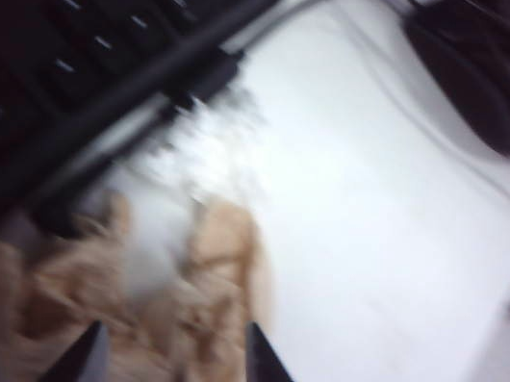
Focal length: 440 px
Question: Robot, how far forward along the gripper's pointing direction is the tan ball located at (191, 296) from your fingertips?
[1] 9.3 centimeters
[2] 4.8 centimeters
Answer: [2]

Question: Robot, how far forward along the gripper's pointing direction is the white wad located at (205, 141) from your fingertips?
[1] 32.9 centimeters
[2] 16.9 centimeters
[3] 8.6 centimeters
[4] 4.4 centimeters
Answer: [3]

Question: What move in the plane normal to the approach direction makes the tool tip face the white wad located at (205, 141) head-on?
Answer: Right: 0.4 centimeters, up: 0.0 centimeters.

